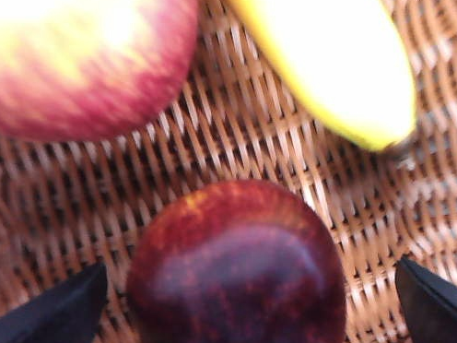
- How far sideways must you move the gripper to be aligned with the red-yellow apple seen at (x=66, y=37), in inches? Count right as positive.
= -1.5
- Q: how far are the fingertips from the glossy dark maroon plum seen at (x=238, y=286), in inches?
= 1.2
